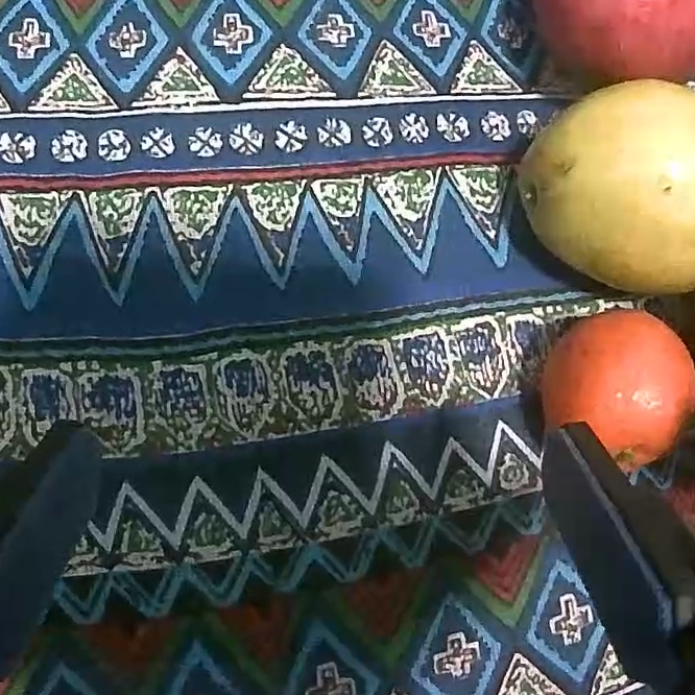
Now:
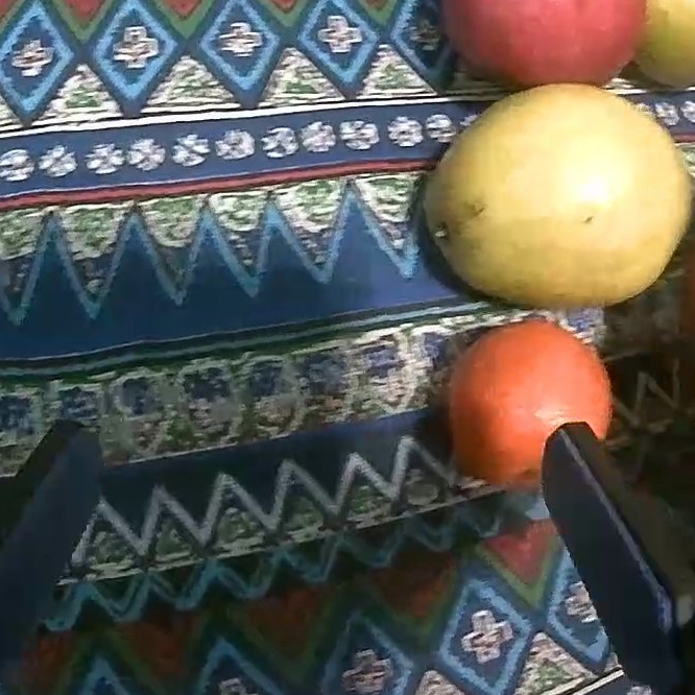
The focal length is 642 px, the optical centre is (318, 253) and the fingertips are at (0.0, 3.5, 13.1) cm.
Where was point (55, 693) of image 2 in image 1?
[149, 678]
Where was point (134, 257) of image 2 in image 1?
[235, 239]
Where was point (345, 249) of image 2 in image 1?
[442, 238]
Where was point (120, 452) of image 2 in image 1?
[222, 434]
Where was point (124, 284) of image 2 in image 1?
[226, 266]
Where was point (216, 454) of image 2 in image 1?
[318, 437]
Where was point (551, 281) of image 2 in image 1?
[644, 268]
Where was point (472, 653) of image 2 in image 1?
[557, 636]
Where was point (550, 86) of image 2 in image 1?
[638, 81]
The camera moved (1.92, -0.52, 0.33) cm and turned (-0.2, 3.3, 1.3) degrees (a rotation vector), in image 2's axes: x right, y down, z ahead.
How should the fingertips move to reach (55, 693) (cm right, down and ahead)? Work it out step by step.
Same point in image 1: (149, 678)
Lens distortion: too large to triangulate
Depth by eye ≈ 12.5 cm
Right of the camera ≈ -6.7 cm
Down from the camera ≈ 11.2 cm
From the fingertips = (right, down, depth) - fingertips = (-6.7, 11.2, 12.5) - (0.0, 3.5, 13.1) = (-6.7, 7.7, -0.6) cm
Would the fingertips close on that exact spot? no
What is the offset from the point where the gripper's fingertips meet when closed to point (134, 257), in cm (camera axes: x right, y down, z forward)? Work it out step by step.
Same point in image 1: (235, 239)
Lens distortion: too large to triangulate
Depth by eye ≈ 18.3 cm
Right of the camera ≈ -5.4 cm
Down from the camera ≈ 0.1 cm
From the fingertips = (right, down, depth) - fingertips = (-5.4, 0.1, 18.3) - (0.0, 3.5, 13.1) = (-5.4, -3.4, 5.2) cm
Would the fingertips close on that exact spot? no
